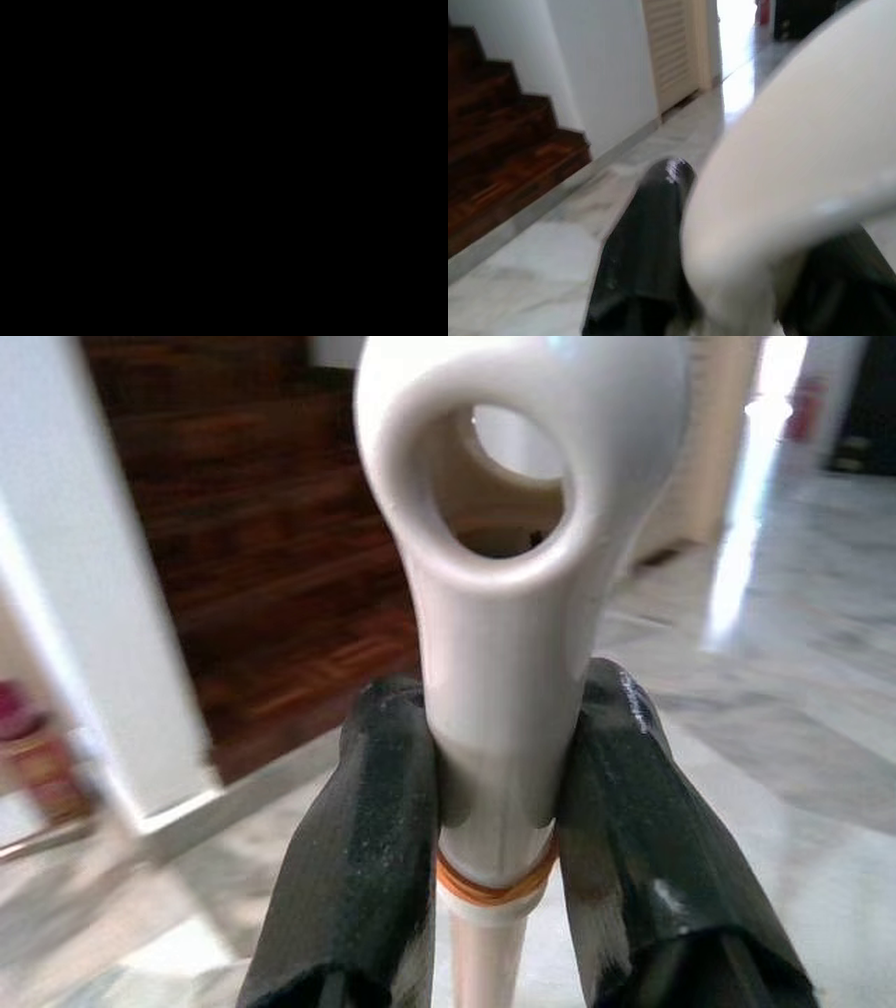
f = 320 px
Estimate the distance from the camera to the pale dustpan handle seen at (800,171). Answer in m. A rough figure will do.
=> 0.06 metres
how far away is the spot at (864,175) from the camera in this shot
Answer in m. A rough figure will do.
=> 0.05 metres
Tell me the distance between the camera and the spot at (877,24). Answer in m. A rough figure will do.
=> 0.05 metres
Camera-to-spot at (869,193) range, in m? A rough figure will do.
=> 0.05 metres
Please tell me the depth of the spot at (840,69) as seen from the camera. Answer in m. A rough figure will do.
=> 0.06 metres
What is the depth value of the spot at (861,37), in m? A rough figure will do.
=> 0.05 metres
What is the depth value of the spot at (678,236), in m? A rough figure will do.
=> 0.06 metres
